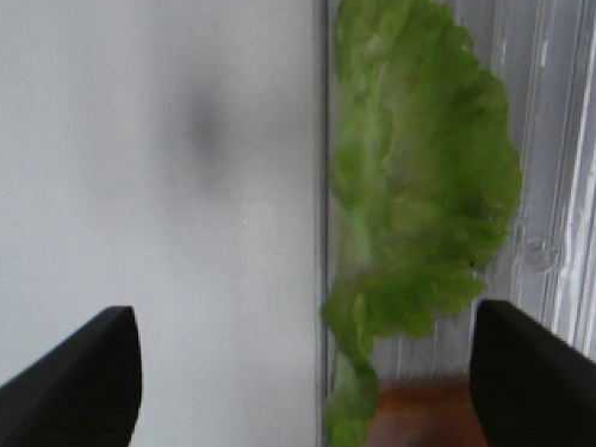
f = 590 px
**For the log: distance between point x=519, y=19 and the tray wall at x=328, y=106?**
5.7 centimetres

**closer to camera: point x=453, y=429 or the tray wall at x=328, y=106?**
The tray wall at x=328, y=106

**Give the depth of the lettuce at x=420, y=181 relative to the camera.**
16.8 centimetres

**What's the z-distance of point x=113, y=73 from the camera?**
16.4 centimetres

**Tell me the distance from the viewpoint to point x=174, y=61.**
16.3 centimetres

**How far is the lettuce at x=420, y=181 away from point x=504, y=255?**
3.9 centimetres

